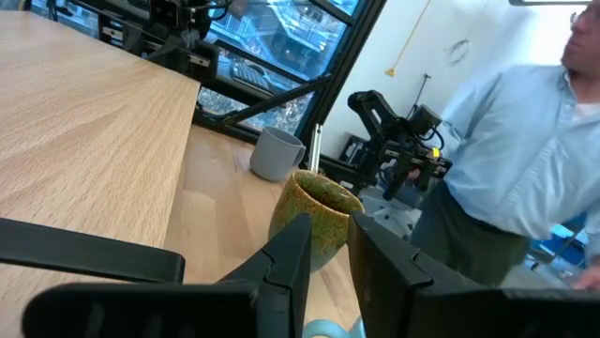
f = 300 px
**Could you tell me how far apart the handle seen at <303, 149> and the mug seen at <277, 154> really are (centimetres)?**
Approx. 9.2 centimetres

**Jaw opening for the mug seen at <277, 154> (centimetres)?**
Approx. 10.0 centimetres

